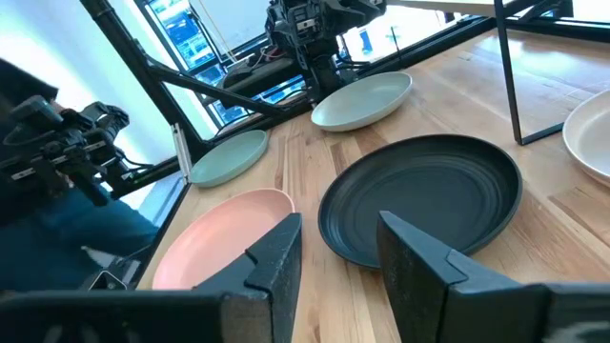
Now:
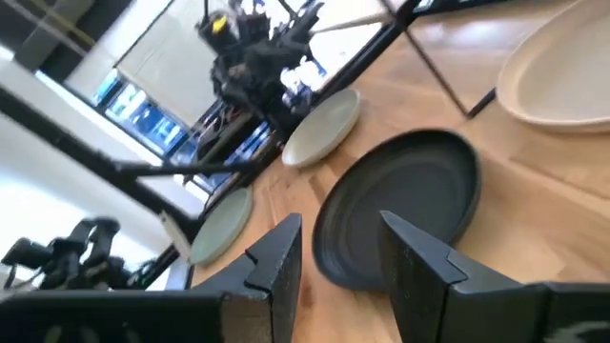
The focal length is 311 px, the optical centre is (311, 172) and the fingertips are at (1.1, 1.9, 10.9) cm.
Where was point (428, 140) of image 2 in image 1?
[472, 150]
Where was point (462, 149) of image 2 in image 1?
[506, 171]
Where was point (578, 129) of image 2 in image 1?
out of view
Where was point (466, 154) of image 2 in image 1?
[508, 178]
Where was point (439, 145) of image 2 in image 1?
[482, 159]
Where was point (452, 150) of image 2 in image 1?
[493, 168]
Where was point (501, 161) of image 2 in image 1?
[539, 197]
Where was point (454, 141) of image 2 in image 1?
[500, 160]
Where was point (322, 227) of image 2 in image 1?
[334, 194]
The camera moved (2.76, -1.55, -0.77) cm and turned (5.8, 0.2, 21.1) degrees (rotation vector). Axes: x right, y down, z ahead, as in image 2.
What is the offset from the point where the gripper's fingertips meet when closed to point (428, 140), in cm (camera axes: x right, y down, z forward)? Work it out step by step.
Match in image 1: (472, 150)
Lens distortion: small
Without the rotation = (472, 150) rotated by (-5.8, -0.2, -21.1) degrees = (456, 125)
Disparity in x = 456 − 428 = 28 px
Pixels from centre = 456 − 311 = 145 px
Depth = (focal length × move right − pixels from centre × move ahead) ÷ disparity = (311 × 2.76 − 145 × (-0.77)) ÷ 28 = (858.36 − (-111.65)) ÷ 28 = 970.01 ÷ 28 = 34.6 cm
Right of the camera = (x − centre x) × depth ÷ focal length = (428 − 311) × 34.6 ÷ 311 = 13.0 cm
Down from the camera = (y − centre y) × depth ÷ focal length = (140 − 172) × 34.6 ÷ 311 = -3.6 cm
Offset = (right, down, depth) − fingertips = (13.0, -3.6, 34.6) − (1.1, 1.9, 10.9) = (11.9, -5.5, 23.7) cm
Between the fingers? no
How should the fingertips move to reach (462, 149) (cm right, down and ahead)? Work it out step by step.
Match in image 1: (506, 171)
Lens distortion: small
Without the rotation = (506, 171) rotated by (-5.8, -0.2, -21.1) degrees = (496, 132)
Disparity in x = 496 − 462 = 34 px
Pixels from centre = 496 − 311 = 185 px
Depth = (focal length × move right − pixels from centre × move ahead) ÷ disparity = (311 × 2.76 − 185 × (-0.77)) ÷ 34 = (858.36 − (-142.45)) ÷ 34 = 1000.81 ÷ 34 = 29.4 cm
Right of the camera = (x − centre x) × depth ÷ focal length = (462 − 311) × 29.4 ÷ 311 = 14.3 cm
Down from the camera = (y − centre y) × depth ÷ focal length = (149 − 172) × 29.4 ÷ 311 = -2.2 cm
Offset = (right, down, depth) − fingertips = (14.3, -2.2, 29.4) − (1.1, 1.9, 10.9) = (13.2, -4.1, 18.5) cm
Between the fingers? no
